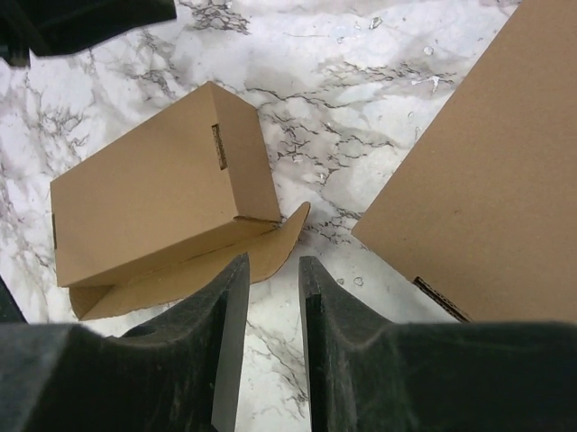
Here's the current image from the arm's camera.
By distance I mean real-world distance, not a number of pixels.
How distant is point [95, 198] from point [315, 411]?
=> 24.3 cm
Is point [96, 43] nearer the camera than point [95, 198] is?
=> yes
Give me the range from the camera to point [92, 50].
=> 37.6 cm
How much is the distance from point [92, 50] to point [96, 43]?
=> 19.7 cm
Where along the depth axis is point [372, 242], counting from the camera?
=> 18.4 cm
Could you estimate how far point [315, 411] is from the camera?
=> 8.4 cm
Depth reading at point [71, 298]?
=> 28.2 cm
